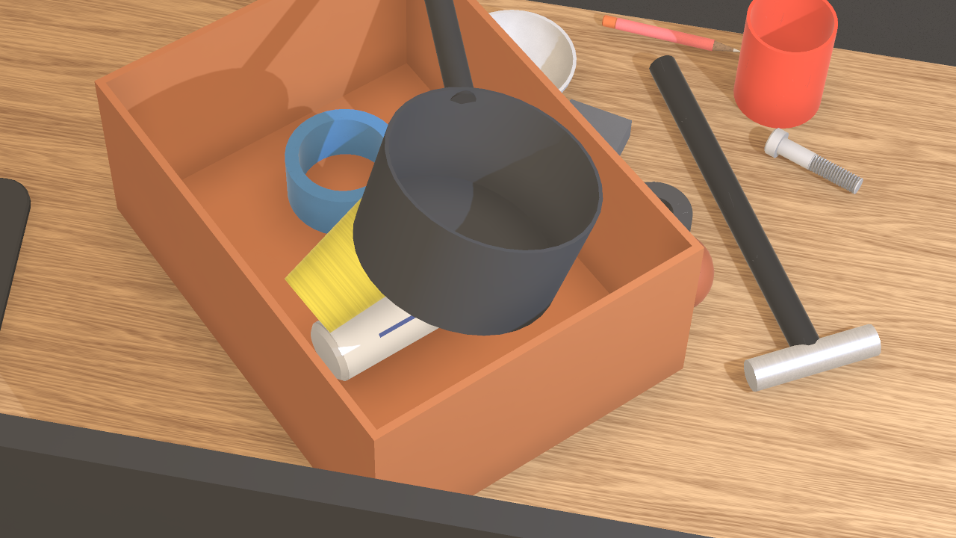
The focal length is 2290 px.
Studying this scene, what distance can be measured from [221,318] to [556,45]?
1.384 feet

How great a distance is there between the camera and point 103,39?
206.2cm

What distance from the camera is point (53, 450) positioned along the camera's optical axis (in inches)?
48.91

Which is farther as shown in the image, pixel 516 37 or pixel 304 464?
pixel 516 37

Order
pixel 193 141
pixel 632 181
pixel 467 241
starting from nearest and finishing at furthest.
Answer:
pixel 467 241
pixel 632 181
pixel 193 141

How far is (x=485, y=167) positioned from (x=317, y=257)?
149 millimetres

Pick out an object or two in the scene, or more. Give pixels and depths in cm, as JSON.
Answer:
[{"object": "hammer", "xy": [759, 253], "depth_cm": 191.2}, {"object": "pot", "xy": [479, 193], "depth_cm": 180.6}]

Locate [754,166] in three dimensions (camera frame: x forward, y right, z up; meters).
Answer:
(1.996, 0.241, 0.089)

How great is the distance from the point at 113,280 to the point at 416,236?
369 mm

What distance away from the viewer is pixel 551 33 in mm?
2047

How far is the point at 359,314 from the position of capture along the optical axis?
1.830m

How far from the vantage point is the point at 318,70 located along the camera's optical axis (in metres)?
1.977

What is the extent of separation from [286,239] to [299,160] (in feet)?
0.222

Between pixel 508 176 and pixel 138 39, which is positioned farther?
pixel 138 39

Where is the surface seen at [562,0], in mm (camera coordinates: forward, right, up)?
(2604, 95, 305)

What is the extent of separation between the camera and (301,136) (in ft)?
6.362

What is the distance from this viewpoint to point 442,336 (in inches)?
74.16

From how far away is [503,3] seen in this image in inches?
82.57
